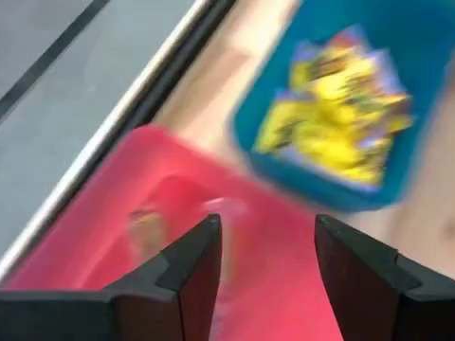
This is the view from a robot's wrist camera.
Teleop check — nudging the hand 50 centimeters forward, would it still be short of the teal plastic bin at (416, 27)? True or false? false
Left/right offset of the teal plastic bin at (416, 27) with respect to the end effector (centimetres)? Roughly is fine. 14 centimeters right
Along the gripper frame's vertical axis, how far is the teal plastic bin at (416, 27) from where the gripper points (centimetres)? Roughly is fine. 8 centimeters up
